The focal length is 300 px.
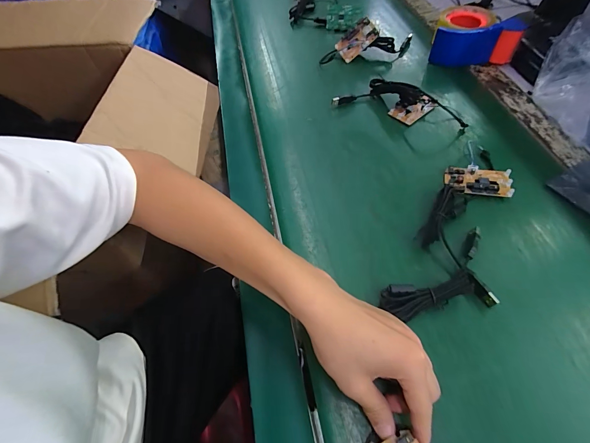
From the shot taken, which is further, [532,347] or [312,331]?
[532,347]

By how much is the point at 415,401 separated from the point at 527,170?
0.374 meters

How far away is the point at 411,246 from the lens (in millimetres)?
369

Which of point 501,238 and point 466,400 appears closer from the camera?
point 466,400

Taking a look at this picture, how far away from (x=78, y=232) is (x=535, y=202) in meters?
0.524

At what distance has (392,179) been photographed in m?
0.430

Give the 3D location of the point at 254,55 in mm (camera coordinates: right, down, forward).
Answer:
(-86, -355, 643)

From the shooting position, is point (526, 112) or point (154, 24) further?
point (154, 24)

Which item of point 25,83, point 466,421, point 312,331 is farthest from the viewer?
point 25,83

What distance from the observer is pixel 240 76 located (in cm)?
59.9

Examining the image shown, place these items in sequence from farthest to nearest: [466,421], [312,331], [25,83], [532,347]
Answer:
[25,83] > [532,347] > [466,421] > [312,331]

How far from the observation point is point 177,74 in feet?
1.911

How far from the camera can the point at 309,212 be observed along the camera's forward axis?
1.323 feet

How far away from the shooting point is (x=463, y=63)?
0.583 m

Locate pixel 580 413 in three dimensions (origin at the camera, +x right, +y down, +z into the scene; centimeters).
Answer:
(25.8, 17.3, 27.1)

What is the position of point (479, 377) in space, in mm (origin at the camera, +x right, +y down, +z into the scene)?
(179, 151, 290)

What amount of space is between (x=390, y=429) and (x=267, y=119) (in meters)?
0.476

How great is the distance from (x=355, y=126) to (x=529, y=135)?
10.58 inches

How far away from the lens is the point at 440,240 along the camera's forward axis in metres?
0.358

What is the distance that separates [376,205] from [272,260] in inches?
7.75

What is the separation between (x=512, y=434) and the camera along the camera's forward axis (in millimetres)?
267

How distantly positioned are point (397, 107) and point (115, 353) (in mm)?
584

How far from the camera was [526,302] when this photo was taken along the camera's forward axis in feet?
1.078
